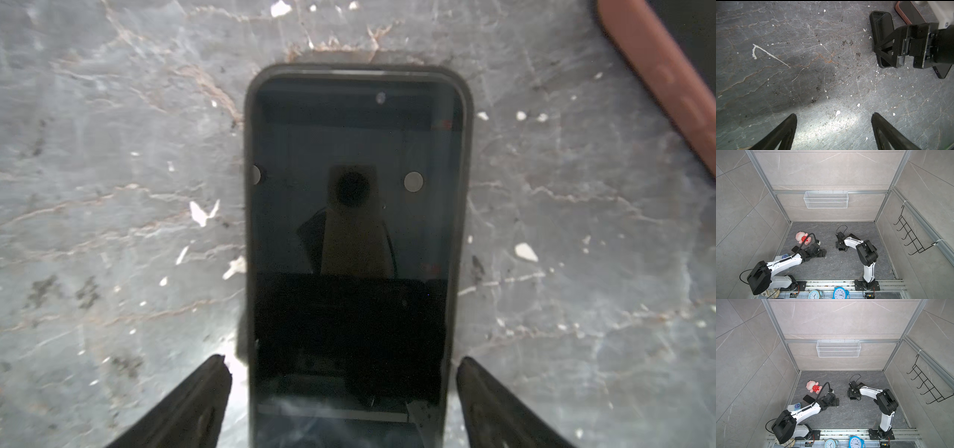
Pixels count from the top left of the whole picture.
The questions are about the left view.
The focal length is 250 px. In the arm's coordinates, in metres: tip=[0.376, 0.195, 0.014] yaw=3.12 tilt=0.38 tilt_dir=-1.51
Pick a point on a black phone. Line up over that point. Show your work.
Black phone: pixel (354, 155)
Spot straight below the gripper: (346, 360)
Error right in the picture ≈ 0.001 m
Error up in the picture ≈ 0.074 m
Picture right, in the arm's axes = (cos(yaw), sin(yaw)) = (cos(3.12), sin(3.12)) = (-1.000, 0.022)
Picture up, in the arm's axes = (-sin(yaw), cos(yaw)) = (-0.022, -1.000)
Move = error right × picture right + error up × picture up = 0.001 × (-1.000, 0.022) + 0.074 × (-0.022, -1.000) = (-0.003, -0.074) m
New position = tip + move = (0.376, 0.195) + (-0.003, -0.074) = (0.373, 0.121) m
Distance to move = √((-0.003)² + (-0.074)²) = 0.074 m
Lined up before the move (within 0.02 m)? 0.074 ≥ 0.02, so no
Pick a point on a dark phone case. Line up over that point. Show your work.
Dark phone case: pixel (250, 195)
Spot straight below the gripper: (346, 360)
Error right in the picture ≈ -0.037 m
Error up in the picture ≈ 0.060 m
Picture right, in the arm's axes = (cos(yaw), sin(yaw)) = (cos(3.12), sin(3.12)) = (-1.000, 0.022)
Picture up, in the arm's axes = (-sin(yaw), cos(yaw)) = (-0.022, -1.000)
Move = error right × picture right + error up × picture up = -0.037 × (-1.000, 0.022) + 0.060 × (-0.022, -1.000) = (0.036, -0.061) m
New position = tip + move = (0.376, 0.195) + (0.036, -0.061) = (0.412, 0.134) m
Distance to move = √(0.036² + (-0.061)²) = 0.071 m
Lined up before the move (within 0.02 m)? 0.071 ≥ 0.02, so no
